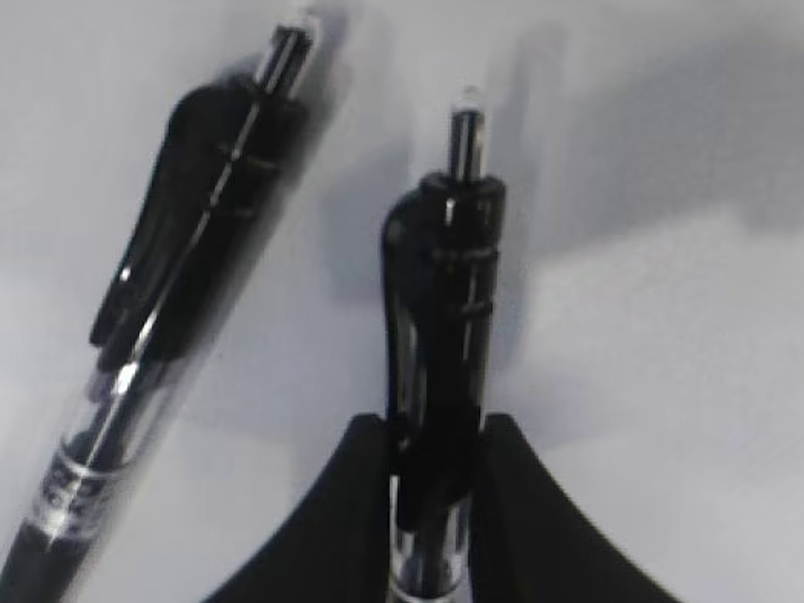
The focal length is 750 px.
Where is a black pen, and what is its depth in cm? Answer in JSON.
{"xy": [442, 230], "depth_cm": 10.0}
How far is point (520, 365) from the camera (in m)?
0.126
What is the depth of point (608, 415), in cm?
13.1
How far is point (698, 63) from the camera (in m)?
0.105
